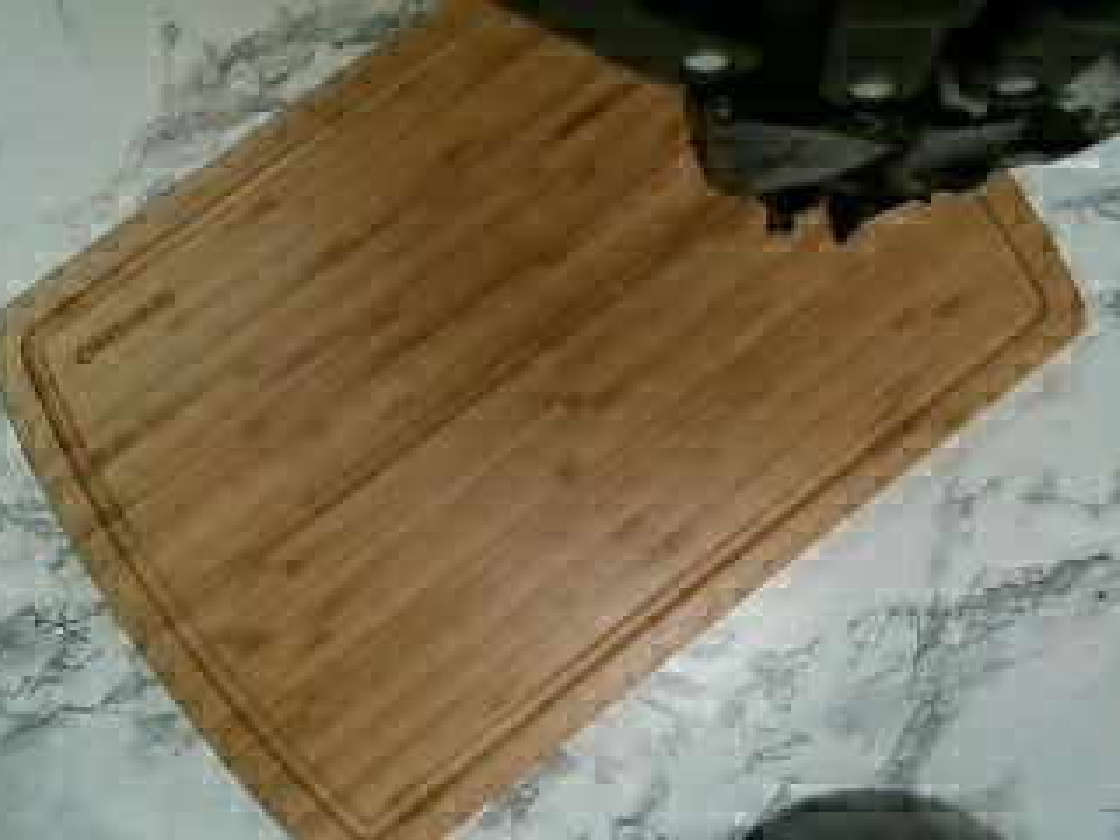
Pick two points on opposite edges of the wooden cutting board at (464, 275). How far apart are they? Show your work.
Real size ≈ 29.2 cm
Endpoints: (319, 92), (726, 608)
Size in the image = √((726 − 319)² + (608 − 92)²) = 657 px
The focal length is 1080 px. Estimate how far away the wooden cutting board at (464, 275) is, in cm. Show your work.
Depth = focal length × real size ÷ size in the image = 1080 × 29.2 ÷ 657 = 48.0 cm
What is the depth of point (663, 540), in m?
0.456
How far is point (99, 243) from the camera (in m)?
0.479
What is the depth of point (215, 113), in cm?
50.5
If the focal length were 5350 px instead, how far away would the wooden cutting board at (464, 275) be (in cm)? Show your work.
Depth = focal length × real size ÷ size in the image = 5350 × 29.2 ÷ 657 = 237.8 cm
